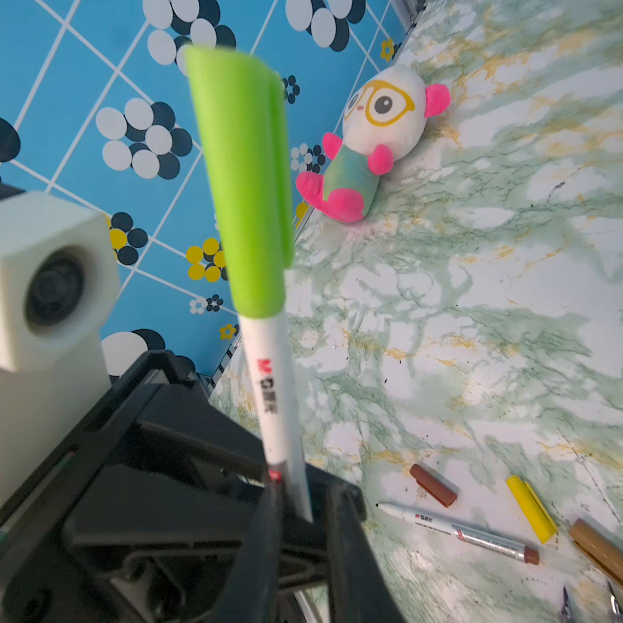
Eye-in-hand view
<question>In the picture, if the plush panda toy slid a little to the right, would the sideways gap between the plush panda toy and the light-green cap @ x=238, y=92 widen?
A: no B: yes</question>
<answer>B: yes</answer>
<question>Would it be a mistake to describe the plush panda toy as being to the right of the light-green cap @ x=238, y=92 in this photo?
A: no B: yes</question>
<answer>A: no</answer>
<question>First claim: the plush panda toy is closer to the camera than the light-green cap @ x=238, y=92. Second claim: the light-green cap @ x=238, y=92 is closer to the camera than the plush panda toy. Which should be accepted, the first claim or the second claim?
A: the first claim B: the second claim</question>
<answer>B: the second claim</answer>
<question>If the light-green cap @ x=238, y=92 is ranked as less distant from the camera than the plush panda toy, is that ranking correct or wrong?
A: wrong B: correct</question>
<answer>B: correct</answer>
